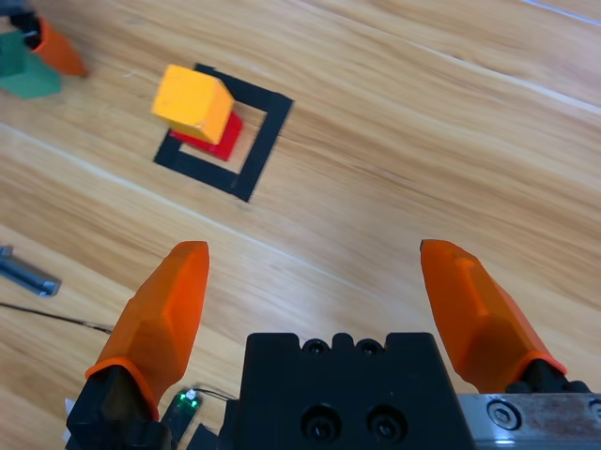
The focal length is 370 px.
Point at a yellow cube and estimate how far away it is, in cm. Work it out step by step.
Position in the image: (194, 102)
Endpoints: (158, 91), (229, 116)
Size in pixels = sqrt((229 - 158)^2 + (116 - 91)^2) = 75 px
Real size ≈ 5.4 cm
Depth = focal length * real size / size in pixels = 370 * 5.4 / 75 = 26.6 cm
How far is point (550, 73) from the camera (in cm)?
30.8
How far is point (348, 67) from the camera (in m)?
0.33
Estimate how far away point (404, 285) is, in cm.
31.7
